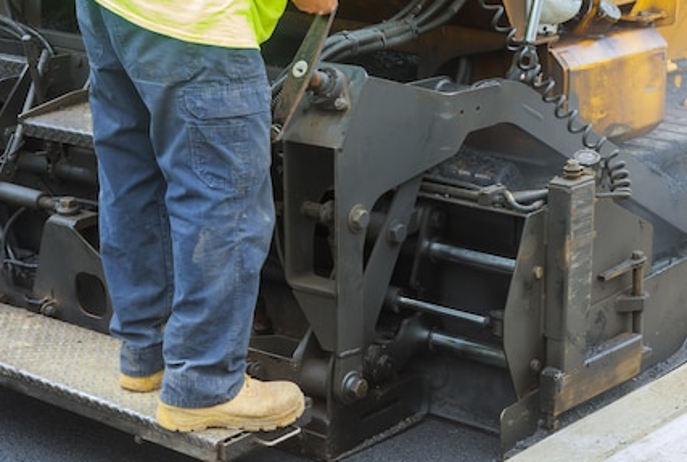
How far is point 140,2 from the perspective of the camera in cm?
339

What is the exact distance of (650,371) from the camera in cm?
511

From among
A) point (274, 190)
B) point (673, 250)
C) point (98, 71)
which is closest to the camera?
point (98, 71)

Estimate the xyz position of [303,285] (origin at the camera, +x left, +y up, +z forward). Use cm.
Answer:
(11, -16, 419)

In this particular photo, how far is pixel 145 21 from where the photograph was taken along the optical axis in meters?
3.40

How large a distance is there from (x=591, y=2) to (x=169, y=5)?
2.06m

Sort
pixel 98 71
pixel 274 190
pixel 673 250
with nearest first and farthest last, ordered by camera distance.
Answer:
pixel 98 71, pixel 274 190, pixel 673 250

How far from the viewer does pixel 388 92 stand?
409cm

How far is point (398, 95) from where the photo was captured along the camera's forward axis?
4136 mm

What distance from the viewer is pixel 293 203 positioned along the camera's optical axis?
413 cm

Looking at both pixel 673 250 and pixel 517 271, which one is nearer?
pixel 517 271

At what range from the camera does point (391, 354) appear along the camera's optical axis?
4458mm

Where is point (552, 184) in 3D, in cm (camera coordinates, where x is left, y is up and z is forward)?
(-61, 14, 430)

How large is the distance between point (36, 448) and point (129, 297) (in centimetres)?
87

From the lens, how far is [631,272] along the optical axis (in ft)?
15.5

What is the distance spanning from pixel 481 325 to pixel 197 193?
1193mm

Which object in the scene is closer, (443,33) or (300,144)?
(300,144)

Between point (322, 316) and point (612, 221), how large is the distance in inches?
40.5

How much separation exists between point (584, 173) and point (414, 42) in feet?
2.72

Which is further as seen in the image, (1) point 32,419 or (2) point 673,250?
(2) point 673,250

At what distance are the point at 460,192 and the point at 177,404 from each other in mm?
1149

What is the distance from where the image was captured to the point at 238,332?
3685mm

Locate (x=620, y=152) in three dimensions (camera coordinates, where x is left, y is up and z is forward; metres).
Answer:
(-0.96, 0.27, 5.06)
